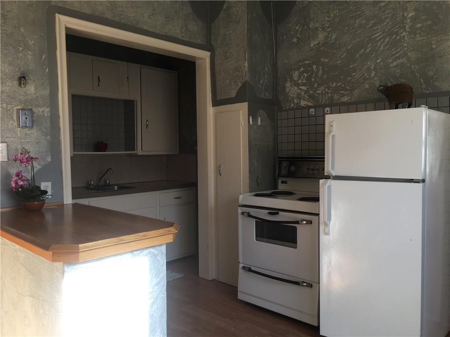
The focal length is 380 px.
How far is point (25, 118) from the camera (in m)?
2.454
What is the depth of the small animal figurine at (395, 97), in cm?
233.2
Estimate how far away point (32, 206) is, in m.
2.373
